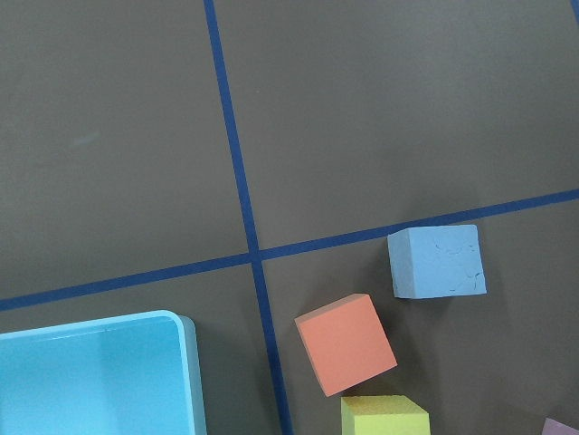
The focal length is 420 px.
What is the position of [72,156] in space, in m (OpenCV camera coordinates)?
(-0.209, -0.061, 0.404)

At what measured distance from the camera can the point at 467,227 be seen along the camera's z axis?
1.176ft

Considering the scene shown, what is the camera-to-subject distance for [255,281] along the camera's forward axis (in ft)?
1.302

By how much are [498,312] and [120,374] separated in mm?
359

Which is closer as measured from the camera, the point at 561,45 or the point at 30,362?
the point at 30,362

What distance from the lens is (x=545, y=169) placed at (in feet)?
1.419

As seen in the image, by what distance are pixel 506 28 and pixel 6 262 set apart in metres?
0.558

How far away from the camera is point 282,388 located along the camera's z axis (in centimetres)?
38.3

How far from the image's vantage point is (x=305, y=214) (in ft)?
1.343

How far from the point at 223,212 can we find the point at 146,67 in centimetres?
16.8

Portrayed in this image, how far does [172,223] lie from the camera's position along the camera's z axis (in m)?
0.400

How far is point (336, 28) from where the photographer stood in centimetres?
44.2

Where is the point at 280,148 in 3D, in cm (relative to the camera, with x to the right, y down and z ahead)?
(-0.9, -7.1, 41.8)

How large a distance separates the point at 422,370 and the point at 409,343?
2.6 centimetres

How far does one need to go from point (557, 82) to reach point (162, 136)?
0.419m

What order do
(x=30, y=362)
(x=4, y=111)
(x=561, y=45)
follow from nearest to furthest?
(x=30, y=362) → (x=4, y=111) → (x=561, y=45)

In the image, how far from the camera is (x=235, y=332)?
38.8 cm

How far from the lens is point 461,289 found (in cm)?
34.9

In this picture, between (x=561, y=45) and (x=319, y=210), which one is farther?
(x=561, y=45)

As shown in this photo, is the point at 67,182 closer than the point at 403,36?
Yes

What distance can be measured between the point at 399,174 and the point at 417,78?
10.6cm

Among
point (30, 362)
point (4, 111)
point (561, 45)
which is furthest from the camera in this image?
point (561, 45)

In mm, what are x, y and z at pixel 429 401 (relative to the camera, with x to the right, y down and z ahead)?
(130, 169, 389)
